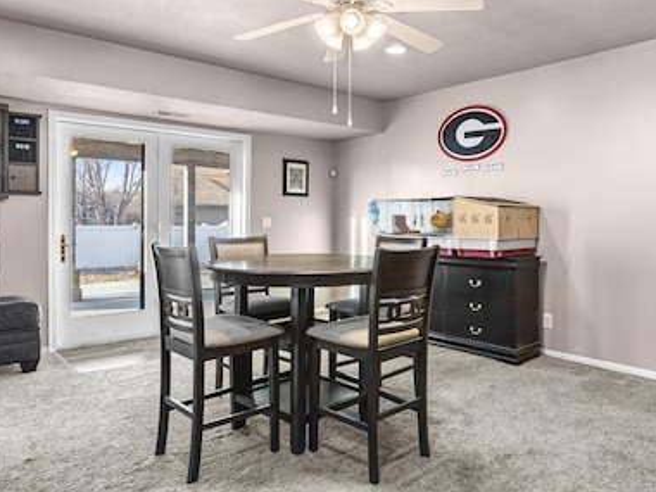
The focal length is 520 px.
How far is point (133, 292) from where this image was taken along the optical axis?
5.09 m

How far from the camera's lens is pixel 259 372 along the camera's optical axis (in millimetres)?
3942

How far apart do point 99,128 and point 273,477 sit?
12.1 feet

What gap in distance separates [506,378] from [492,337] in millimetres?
518

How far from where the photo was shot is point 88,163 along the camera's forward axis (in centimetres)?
481

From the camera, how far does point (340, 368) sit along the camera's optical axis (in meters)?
4.05

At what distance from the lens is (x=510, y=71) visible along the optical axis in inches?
169

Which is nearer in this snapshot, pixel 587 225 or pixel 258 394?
pixel 258 394

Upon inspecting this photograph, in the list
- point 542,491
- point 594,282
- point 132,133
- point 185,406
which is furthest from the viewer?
point 132,133

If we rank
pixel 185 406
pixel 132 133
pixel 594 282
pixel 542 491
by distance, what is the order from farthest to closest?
pixel 132 133
pixel 594 282
pixel 185 406
pixel 542 491

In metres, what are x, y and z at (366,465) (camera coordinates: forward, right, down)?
(2.40, 0.19, 1.01)

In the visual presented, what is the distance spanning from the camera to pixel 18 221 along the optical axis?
4486 mm

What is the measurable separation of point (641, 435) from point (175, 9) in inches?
142

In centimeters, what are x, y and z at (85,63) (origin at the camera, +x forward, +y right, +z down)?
(379, -169, -130)

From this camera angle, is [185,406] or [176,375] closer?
[185,406]

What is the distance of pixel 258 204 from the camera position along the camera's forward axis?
224 inches

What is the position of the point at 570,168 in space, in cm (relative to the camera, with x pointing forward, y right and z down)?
(398, 198, -63)

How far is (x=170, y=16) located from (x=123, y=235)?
90.9 inches

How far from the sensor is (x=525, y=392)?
3292mm

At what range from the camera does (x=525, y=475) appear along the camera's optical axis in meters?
2.23

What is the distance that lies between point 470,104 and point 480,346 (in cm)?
222

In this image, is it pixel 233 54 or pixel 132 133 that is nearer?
pixel 233 54

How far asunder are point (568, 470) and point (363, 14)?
2267 millimetres
